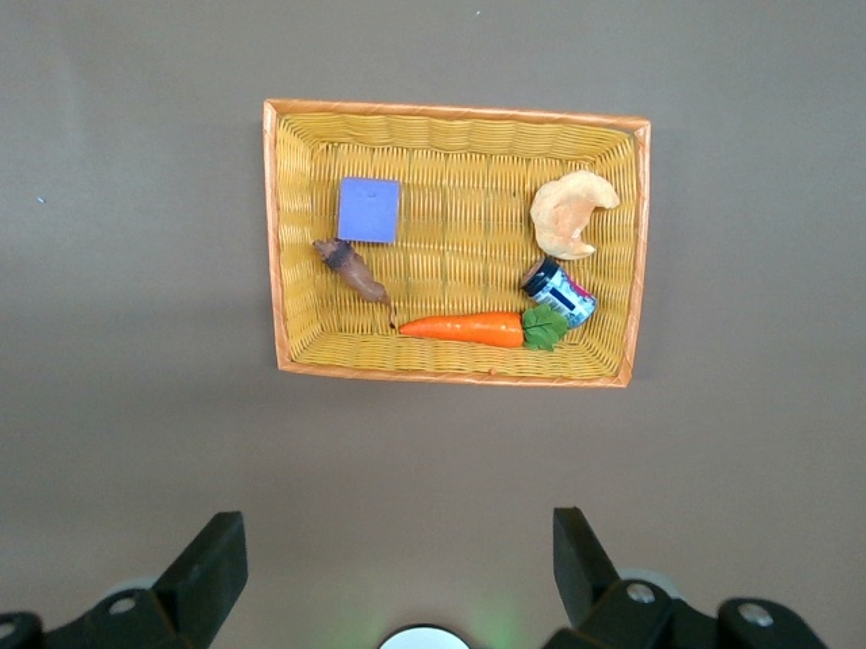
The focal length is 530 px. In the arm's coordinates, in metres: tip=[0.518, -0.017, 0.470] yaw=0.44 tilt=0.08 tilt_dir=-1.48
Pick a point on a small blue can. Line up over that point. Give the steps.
Small blue can: at (548, 284)
Spot straight below the gripper: (433, 302)
Error right in the image: about 0.127 m
Error up in the image: about 0.026 m
Image right, in the arm's axes = (cos(yaw), sin(yaw)) = (cos(0.44), sin(0.44)) = (0.905, 0.426)
Image up, in the arm's axes = (-sin(yaw), cos(yaw)) = (-0.426, 0.905)
Move = error right * image right + error up * image up = 0.127 * (0.905, 0.426) + 0.026 * (-0.426, 0.905) = (0.104, 0.078) m
Goal = tip + move = (0.518, -0.017) + (0.104, 0.078) = (0.622, 0.061) m
Length of the move = sqrt(0.104^2 + 0.078^2) = 0.130 m
Lined up before moving (within 0.02 m)? 0.130 >= 0.02, so no
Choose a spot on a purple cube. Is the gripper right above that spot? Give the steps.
Purple cube: at (368, 202)
Spot straight below the gripper: (433, 302)
Error right in the image: about -0.064 m
Error up in the image: about 0.114 m
Image right, in the arm's axes = (cos(yaw), sin(yaw)) = (cos(0.44), sin(0.44)) = (0.905, 0.426)
Image up, in the arm's axes = (-sin(yaw), cos(yaw)) = (-0.426, 0.905)
Move = error right * image right + error up * image up = -0.064 * (0.905, 0.426) + 0.114 * (-0.426, 0.905) = (-0.106, 0.076) m
Goal = tip + move = (0.518, -0.017) + (-0.106, 0.076) = (0.412, 0.059) m
Length of the move = sqrt((-0.106)^2 + 0.076^2) = 0.130 m
Lined up (within 0.02 m)? 0.130 >= 0.02, so no
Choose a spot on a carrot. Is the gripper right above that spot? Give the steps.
Carrot: at (497, 327)
Spot straight below the gripper: (433, 302)
Error right in the image: about 0.073 m
Error up in the image: about -0.025 m
Image right, in the arm's axes = (cos(yaw), sin(yaw)) = (cos(0.44), sin(0.44)) = (0.905, 0.426)
Image up, in the arm's axes = (-sin(yaw), cos(yaw)) = (-0.426, 0.905)
Move = error right * image right + error up * image up = 0.073 * (0.905, 0.426) + (-0.025) * (-0.426, 0.905) = (0.077, 0.008) m
Goal = tip + move = (0.518, -0.017) + (0.077, 0.008) = (0.595, -0.009) m
Length of the move = sqrt(0.077^2 + 0.008^2) = 0.077 m
Lined up (within 0.02 m)? 0.077 >= 0.02, so no
